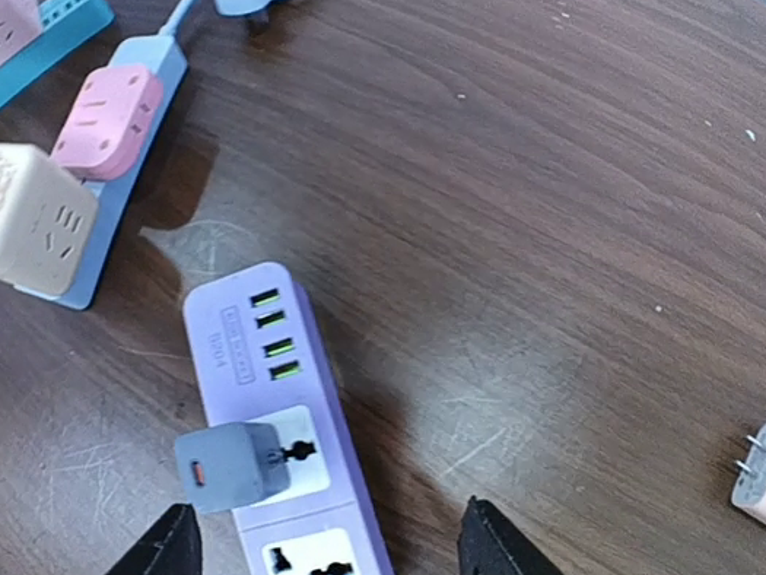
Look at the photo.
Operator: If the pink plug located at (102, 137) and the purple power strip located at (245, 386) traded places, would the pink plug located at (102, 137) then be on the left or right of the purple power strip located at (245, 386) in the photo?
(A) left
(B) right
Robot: (B)
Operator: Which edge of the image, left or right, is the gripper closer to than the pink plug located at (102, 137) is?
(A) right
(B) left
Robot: (A)
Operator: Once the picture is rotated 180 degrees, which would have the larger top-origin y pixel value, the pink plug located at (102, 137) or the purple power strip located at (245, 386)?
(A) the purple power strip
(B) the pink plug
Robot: (B)
